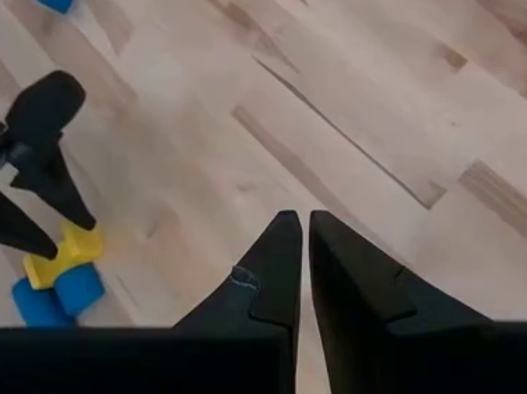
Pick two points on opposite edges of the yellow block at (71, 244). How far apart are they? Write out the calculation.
Physical size ~ 6.6 cm
Endpoints: (26, 272), (96, 230)
Apparent size = sqrt((96 - 26)**2 + (272 - 230)**2) = 82 px
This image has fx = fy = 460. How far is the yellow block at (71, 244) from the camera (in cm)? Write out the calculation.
Depth = focal length * physical size / apparent size = 460 * 6.6 / 82 = 37.0 cm
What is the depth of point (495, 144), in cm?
27.1
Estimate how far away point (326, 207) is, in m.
0.309
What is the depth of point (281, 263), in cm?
7.6
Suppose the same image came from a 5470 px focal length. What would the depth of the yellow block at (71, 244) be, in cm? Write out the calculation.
Depth = focal length * physical size / apparent size = 5470 * 6.6 / 82 = 440.3 cm
